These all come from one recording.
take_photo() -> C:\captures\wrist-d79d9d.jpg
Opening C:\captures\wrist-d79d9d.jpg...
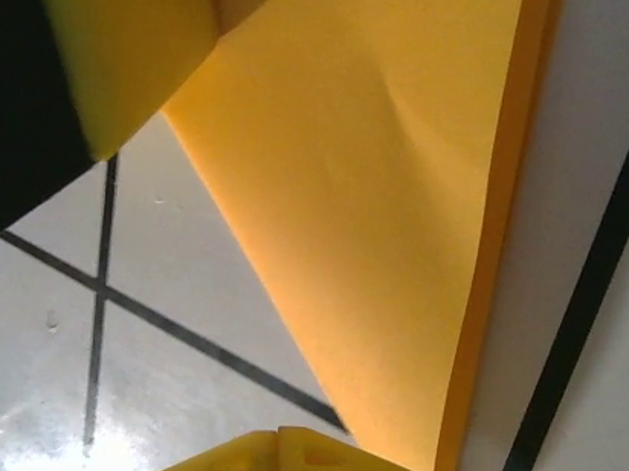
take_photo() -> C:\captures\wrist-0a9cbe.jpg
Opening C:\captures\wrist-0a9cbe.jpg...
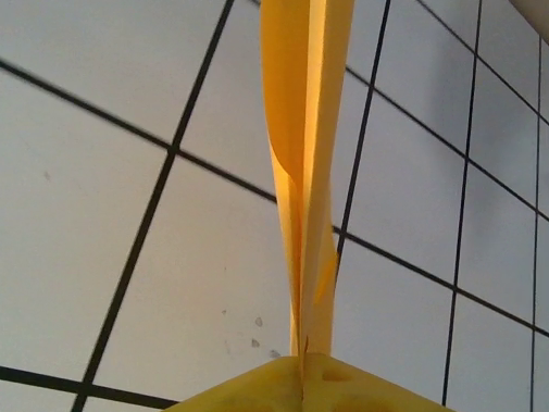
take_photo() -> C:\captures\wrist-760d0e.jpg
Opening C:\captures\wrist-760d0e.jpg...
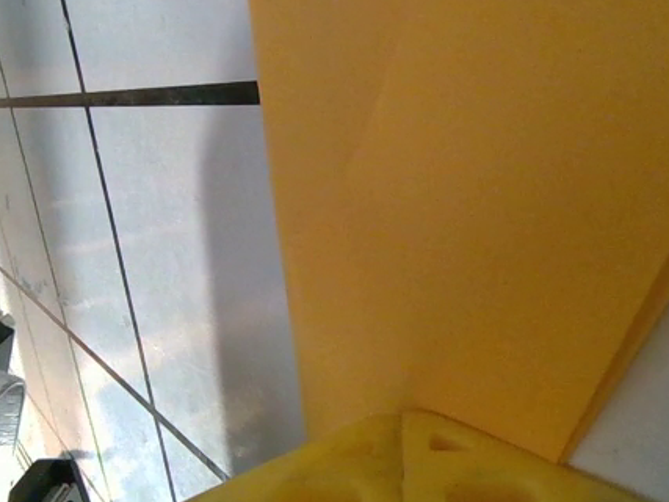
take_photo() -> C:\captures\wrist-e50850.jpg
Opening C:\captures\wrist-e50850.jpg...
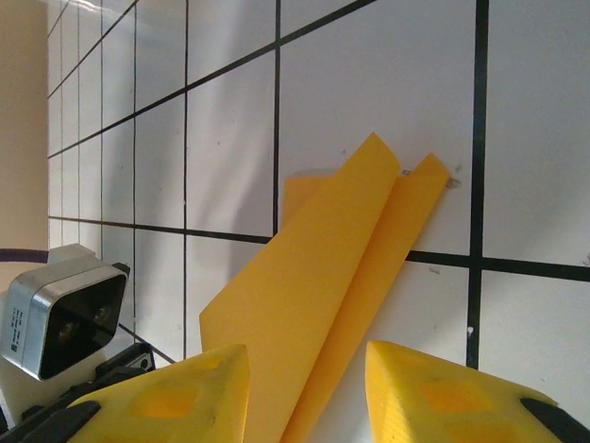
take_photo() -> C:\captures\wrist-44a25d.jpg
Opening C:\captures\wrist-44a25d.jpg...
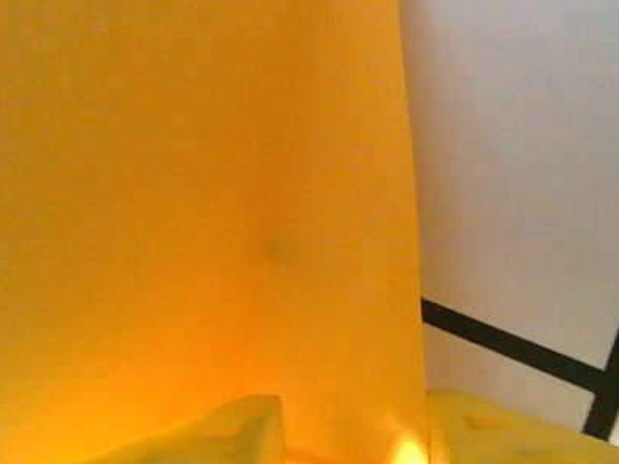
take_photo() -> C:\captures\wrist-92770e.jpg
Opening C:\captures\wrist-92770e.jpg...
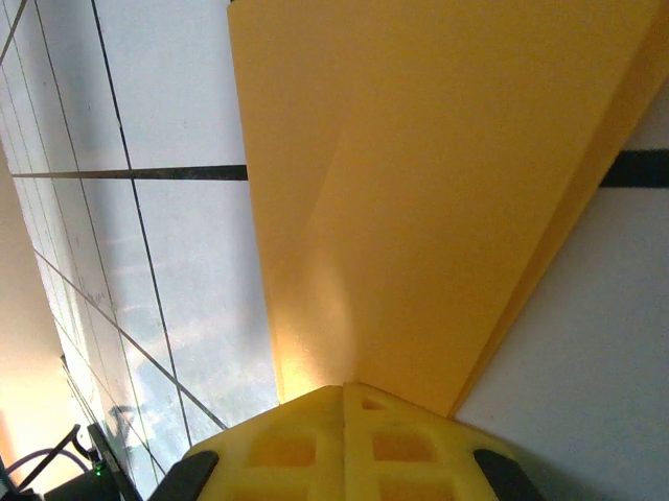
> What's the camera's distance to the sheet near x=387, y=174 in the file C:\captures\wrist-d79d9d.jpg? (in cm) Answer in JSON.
{"estimate_cm": 10.1}
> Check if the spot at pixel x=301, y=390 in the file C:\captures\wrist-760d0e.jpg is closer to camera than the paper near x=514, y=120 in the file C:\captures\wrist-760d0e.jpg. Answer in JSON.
{"estimate": false}
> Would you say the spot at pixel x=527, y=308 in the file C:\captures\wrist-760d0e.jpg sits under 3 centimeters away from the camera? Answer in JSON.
{"estimate": false}
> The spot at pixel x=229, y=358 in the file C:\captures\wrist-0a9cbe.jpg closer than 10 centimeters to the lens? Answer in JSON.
{"estimate": false}
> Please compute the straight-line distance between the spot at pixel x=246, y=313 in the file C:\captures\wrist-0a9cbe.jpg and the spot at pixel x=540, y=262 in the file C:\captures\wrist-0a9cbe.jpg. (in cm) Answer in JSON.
{"estimate_cm": 27.7}
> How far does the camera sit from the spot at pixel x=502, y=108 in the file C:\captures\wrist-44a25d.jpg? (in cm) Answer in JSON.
{"estimate_cm": 9.7}
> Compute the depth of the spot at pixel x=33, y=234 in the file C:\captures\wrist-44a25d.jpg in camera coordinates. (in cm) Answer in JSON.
{"estimate_cm": 8.4}
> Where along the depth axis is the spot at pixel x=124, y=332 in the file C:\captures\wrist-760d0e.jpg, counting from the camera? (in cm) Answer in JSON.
{"estimate_cm": 21.2}
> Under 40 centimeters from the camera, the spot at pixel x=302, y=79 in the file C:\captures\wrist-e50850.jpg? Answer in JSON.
{"estimate": true}
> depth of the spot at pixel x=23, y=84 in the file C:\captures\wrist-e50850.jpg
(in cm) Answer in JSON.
{"estimate_cm": 66.9}
